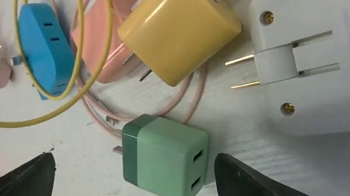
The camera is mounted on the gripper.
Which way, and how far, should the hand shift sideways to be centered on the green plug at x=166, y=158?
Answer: Right 1.7 cm.
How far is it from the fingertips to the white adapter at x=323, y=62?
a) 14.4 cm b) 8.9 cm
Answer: b
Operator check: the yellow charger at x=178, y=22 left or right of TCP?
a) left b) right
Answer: b
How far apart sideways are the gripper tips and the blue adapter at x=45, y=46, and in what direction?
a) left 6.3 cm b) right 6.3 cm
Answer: a
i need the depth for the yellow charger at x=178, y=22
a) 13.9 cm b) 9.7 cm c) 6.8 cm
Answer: a
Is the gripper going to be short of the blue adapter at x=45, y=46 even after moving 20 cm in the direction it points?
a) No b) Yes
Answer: a
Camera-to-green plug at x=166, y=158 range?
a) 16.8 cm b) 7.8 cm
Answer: a
